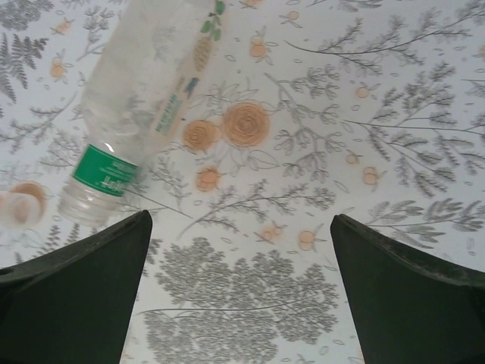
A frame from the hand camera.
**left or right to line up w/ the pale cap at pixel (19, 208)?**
left

